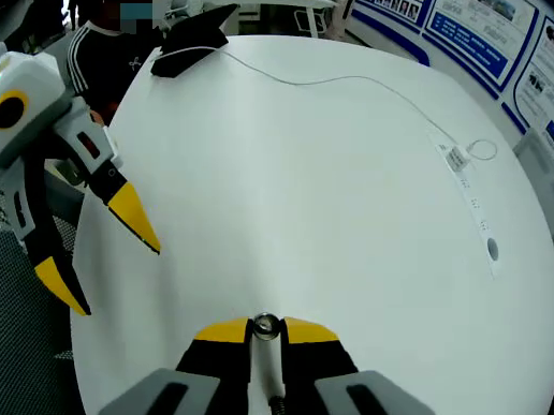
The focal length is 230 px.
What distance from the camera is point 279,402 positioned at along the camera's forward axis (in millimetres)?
138

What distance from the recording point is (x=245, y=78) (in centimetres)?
36.6

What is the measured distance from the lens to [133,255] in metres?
0.19

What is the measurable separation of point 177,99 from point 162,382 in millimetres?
388

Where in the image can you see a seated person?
(122, 23)

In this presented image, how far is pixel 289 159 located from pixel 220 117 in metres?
0.12

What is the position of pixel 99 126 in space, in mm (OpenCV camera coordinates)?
(-120, -57, 112)

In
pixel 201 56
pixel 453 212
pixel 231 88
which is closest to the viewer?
pixel 453 212

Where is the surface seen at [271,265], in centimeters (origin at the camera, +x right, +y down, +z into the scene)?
(-0.5, 5.4, 20.7)

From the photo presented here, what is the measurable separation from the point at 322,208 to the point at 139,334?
228mm

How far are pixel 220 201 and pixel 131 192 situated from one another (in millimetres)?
120

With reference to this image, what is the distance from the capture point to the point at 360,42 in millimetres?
2628

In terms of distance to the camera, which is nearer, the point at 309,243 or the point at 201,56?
the point at 309,243

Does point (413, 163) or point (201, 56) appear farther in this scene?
point (201, 56)

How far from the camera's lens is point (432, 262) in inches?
8.83

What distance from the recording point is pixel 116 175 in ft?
0.38

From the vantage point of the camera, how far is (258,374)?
0.509 ft

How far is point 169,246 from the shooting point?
204 millimetres
